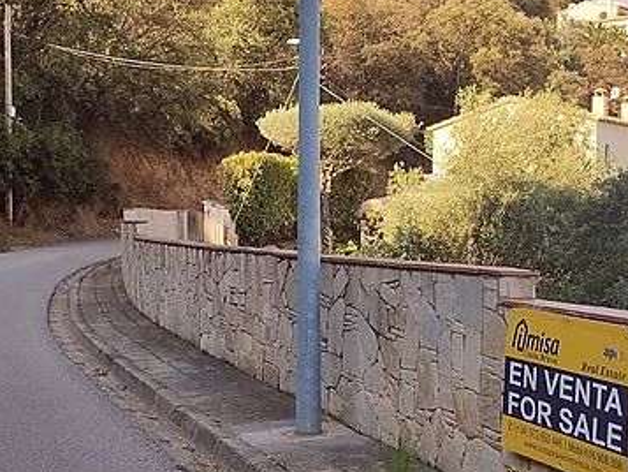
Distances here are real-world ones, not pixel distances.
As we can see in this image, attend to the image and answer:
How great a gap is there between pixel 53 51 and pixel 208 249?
110ft

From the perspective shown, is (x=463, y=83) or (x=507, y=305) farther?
(x=463, y=83)

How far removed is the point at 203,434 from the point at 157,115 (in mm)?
40850

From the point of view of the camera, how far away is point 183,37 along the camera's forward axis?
4750 cm

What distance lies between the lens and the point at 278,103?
173ft

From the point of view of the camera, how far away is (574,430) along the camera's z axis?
510cm

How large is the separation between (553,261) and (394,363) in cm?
999

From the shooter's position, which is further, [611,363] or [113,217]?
[113,217]

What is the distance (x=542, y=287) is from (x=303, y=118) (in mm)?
9759

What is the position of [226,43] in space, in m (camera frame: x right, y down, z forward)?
(-4.24, -9.27, 51.31)

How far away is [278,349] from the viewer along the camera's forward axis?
967cm

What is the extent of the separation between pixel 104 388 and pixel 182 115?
38.1 m

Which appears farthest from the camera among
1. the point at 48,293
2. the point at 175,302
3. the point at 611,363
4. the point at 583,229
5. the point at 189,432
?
the point at 48,293

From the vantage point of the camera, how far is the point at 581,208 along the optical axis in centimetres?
1646

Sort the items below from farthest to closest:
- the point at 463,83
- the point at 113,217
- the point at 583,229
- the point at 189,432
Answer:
the point at 463,83 → the point at 113,217 → the point at 583,229 → the point at 189,432

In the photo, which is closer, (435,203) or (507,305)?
(507,305)

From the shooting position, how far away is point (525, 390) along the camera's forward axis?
5.47m

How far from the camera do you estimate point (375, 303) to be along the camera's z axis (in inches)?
293

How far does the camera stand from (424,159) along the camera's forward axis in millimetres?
51402

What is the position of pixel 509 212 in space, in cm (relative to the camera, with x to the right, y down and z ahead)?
(326, -40, 1820)

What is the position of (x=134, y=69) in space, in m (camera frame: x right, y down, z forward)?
(-7.64, -7.08, 45.20)

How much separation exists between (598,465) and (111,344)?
347 inches

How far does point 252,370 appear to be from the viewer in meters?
10.4
